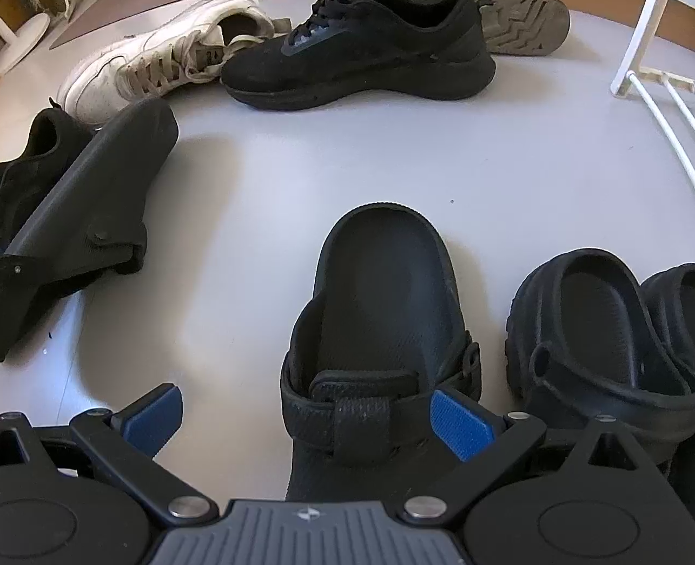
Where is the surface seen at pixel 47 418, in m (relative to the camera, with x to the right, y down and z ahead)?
(-0.282, 0.129, 0.286)

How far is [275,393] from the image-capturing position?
0.278 meters

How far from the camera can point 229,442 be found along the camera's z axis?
266 millimetres

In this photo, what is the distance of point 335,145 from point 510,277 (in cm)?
20.7

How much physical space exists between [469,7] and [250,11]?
26.4 centimetres

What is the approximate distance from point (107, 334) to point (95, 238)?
95 mm

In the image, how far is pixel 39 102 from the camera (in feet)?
1.875

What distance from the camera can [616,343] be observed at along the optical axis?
21.8cm

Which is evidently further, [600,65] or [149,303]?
[600,65]

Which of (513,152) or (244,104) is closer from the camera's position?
(513,152)

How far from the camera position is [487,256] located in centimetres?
30.7

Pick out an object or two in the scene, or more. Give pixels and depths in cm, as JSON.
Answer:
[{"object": "upright matching clog", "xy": [385, 318], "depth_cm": 26.1}, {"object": "pale floor", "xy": [260, 188], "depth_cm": 36.5}]

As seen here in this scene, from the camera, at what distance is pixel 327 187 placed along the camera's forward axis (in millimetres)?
355

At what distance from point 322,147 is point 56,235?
0.841 ft

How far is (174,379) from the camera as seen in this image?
0.292 meters

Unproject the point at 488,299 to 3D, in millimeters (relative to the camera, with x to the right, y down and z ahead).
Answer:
(107, 12, 291)

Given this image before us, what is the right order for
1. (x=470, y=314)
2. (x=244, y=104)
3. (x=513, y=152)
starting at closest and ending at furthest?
1. (x=470, y=314)
2. (x=513, y=152)
3. (x=244, y=104)

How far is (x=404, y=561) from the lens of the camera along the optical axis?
0.045 meters
